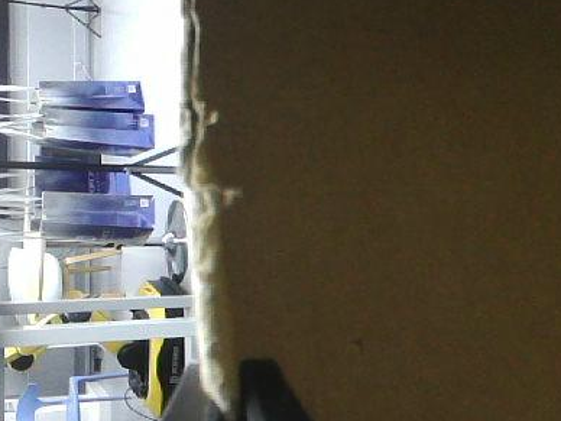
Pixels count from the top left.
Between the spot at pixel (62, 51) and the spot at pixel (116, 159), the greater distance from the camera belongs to the spot at pixel (62, 51).
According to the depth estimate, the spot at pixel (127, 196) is 2.37 m from the camera.
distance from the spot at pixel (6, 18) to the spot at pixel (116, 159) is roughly 3.90 m
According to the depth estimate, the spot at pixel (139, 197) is 2.38 m from the camera.
